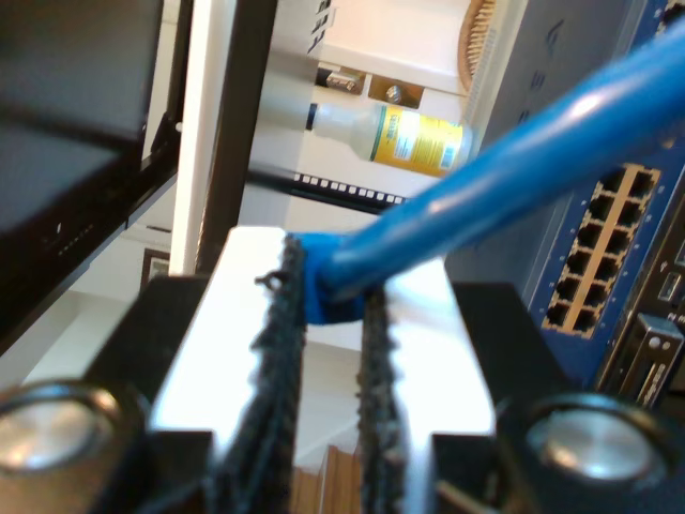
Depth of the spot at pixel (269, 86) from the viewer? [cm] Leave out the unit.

31.0

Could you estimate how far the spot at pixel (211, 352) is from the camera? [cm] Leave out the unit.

7.5

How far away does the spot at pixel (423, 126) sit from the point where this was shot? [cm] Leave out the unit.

75.9

